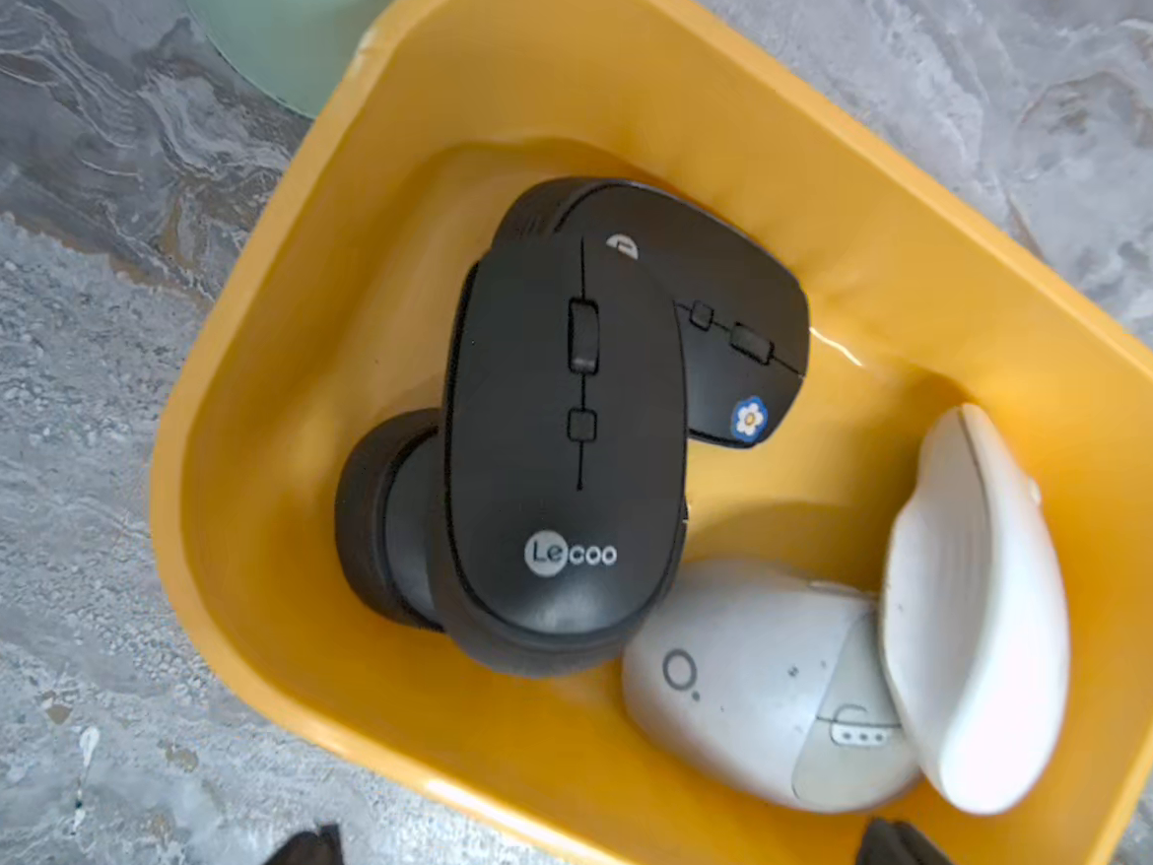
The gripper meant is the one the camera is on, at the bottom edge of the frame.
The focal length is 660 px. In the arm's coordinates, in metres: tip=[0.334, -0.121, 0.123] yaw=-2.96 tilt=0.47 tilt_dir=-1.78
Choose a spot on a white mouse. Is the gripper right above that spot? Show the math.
White mouse: at (752, 663)
Going straight down, the gripper lands at: (532, 632)
Gap right in the picture ~ 0.057 m
Gap up in the picture ~ -0.002 m
Picture right, in the arm's axes = (cos(yaw), sin(yaw)) = (cos(-2.96), sin(-2.96)) = (-0.984, -0.181)
Picture up, in the arm's axes = (-sin(yaw), cos(yaw)) = (0.181, -0.984)
Move = gap right * picture right + gap up * picture up = 0.057 * (-0.984, -0.181) + (-0.002) * (0.181, -0.984) = (-0.056, -0.008) m
Target = tip + move = (0.334, -0.121) + (-0.056, -0.008) = (0.278, -0.129) m
Distance to move = sqrt((-0.056)**2 + (-0.008)**2) = 0.057 m
Lined up (within 0.02 m)? 0.057 >= 0.02, so no
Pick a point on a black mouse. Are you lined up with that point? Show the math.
Black mouse: at (739, 298)
Going straight down, the gripper lands at: (532, 632)
Gap right in the picture ~ 0.057 m
Gap up in the picture ~ 0.092 m
Picture right, in the arm's axes = (cos(yaw), sin(yaw)) = (cos(-2.96), sin(-2.96)) = (-0.984, -0.181)
Picture up, in the arm's axes = (-sin(yaw), cos(yaw)) = (0.181, -0.984)
Move = gap right * picture right + gap up * picture up = 0.057 * (-0.984, -0.181) + 0.092 * (0.181, -0.984) = (-0.039, -0.101) m
Target = tip + move = (0.334, -0.121) + (-0.039, -0.101) = (0.295, -0.222) m
Distance to move = sqrt((-0.039)**2 + (-0.101)**2) = 0.108 m
Lined up (within 0.02 m)? 0.108 >= 0.02, so no
